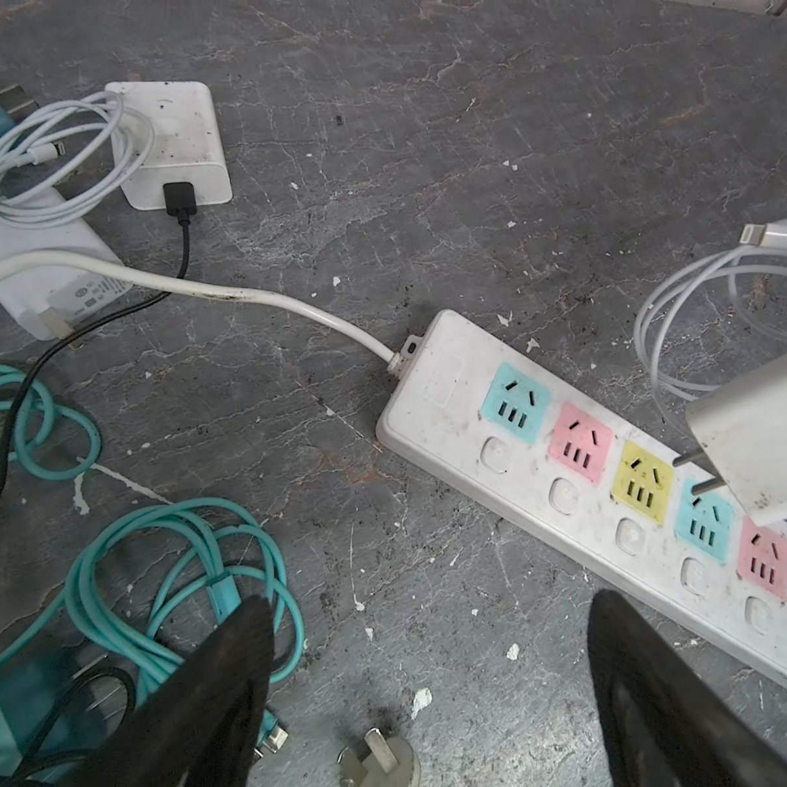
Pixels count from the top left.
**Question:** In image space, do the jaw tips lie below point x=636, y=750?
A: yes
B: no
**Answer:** B

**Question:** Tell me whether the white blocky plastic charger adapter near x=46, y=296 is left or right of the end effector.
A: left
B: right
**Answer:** A

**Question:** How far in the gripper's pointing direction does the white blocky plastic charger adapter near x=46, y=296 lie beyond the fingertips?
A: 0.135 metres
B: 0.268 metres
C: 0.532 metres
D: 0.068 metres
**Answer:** A

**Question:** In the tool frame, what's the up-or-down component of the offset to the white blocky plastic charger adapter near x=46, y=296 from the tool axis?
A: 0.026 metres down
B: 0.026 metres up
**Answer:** B

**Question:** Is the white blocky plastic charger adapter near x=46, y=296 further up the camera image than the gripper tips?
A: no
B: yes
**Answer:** B

